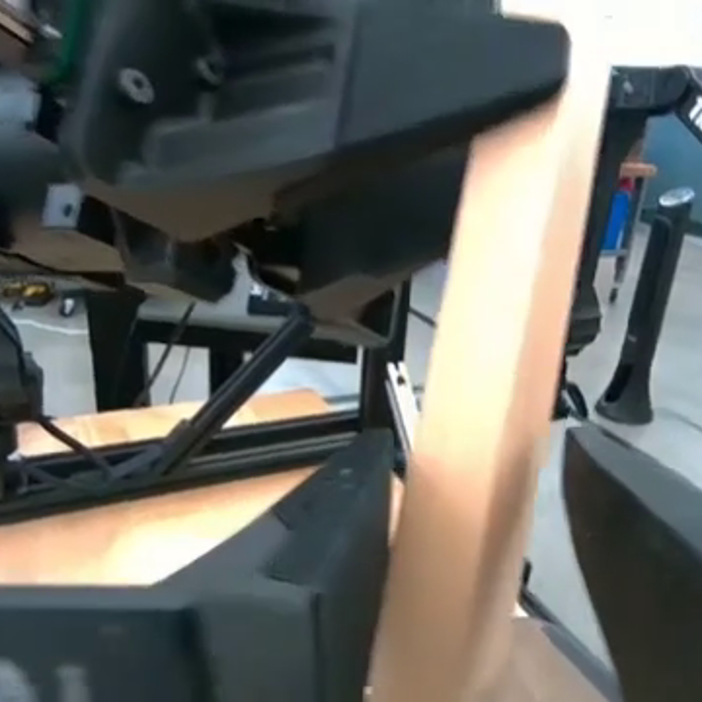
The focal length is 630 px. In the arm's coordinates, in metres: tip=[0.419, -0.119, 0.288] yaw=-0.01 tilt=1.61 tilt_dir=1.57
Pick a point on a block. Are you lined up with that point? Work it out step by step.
Block: pixel (488, 334)
Going straight down, the gripper lands at: (473, 468)
Gap right in the image ≈ -0.001 m
Gap up in the image ≈ -0.008 m (measured parallel to the ground, though from here the point appears above the landing spot)
Image right, in the arm's axes = (cos(yaw), sin(yaw)) = (cos(-0.01), sin(-0.01)) = (1.000, -0.010)
Image up, in the arm's axes = (-sin(yaw), cos(yaw)) = (0.010, 1.000)
Move = gap right · image right + gap up · image up = -0.001 · (1.000, -0.010) + (-0.008) · (0.010, 1.000) = (-0.001, -0.008) m
New position = tip + move = (0.419, -0.119) + (-0.001, -0.008) = (0.418, -0.127) m
Distance to move = √((-0.001)² + (-0.008)²) = 0.008 m
Lined up (within 0.02 m)? 0.008 < 0.02, so yes
